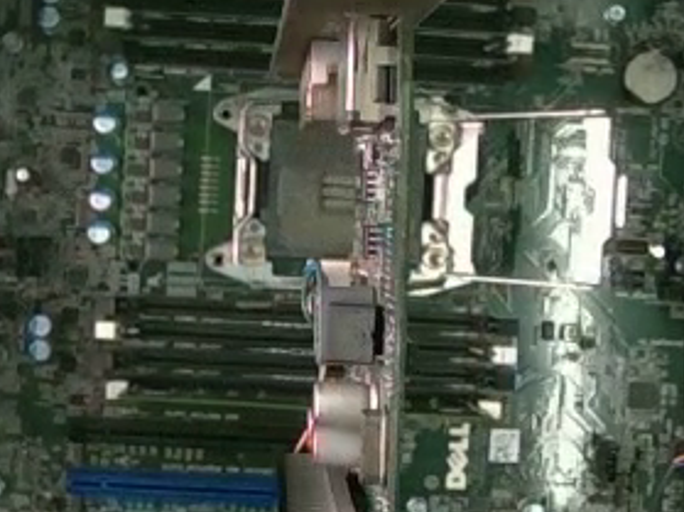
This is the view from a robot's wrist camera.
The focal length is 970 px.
A string stretched from the spot at pixel (300, 280) to the spot at pixel (643, 383) would measure 0.140 metres.
The range from the camera to the spot at pixel (498, 118) is 0.373 metres.
The camera is separated from the spot at pixel (300, 300) by 0.370 metres.
The spot at pixel (643, 383) has a depth from the camera of 0.382 metres.
The distance from the camera to the spot at pixel (626, 37) comes out to 0.380 metres.
